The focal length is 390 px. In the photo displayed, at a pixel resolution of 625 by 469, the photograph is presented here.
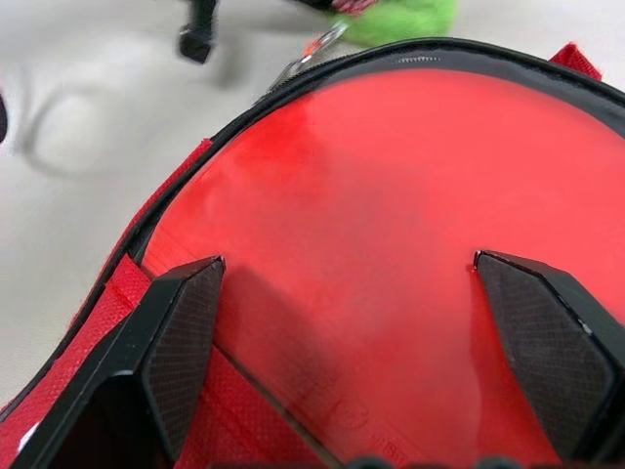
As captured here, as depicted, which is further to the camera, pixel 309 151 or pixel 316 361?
pixel 309 151

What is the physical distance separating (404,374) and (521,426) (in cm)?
2.6

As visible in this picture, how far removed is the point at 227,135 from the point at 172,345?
0.089 m

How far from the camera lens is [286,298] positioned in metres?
0.103

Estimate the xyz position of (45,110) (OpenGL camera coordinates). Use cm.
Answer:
(-13.1, 6.1, -18.9)

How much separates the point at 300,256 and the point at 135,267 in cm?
4.8

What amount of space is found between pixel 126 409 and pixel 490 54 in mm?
158

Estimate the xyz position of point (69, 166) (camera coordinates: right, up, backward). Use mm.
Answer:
(-105, 30, -168)

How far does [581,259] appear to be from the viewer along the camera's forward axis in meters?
0.101

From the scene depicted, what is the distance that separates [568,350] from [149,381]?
7.2 cm

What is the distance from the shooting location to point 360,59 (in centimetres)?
14.8

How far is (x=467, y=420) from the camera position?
0.278 feet

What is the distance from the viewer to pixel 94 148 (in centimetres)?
17.2

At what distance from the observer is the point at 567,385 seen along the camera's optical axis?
68 mm

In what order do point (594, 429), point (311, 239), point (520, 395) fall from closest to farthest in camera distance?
1. point (594, 429)
2. point (520, 395)
3. point (311, 239)

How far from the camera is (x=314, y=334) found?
0.319 ft

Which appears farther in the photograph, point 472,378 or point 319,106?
point 319,106

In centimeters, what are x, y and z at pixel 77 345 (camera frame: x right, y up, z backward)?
(-6.1, -3.0, -10.1)

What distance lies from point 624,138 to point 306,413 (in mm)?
130

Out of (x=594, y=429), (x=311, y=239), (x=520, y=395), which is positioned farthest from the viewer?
(x=311, y=239)

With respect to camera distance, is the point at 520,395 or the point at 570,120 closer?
the point at 520,395

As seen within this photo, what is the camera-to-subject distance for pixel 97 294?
11.3cm

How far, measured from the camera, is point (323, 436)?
0.278 feet
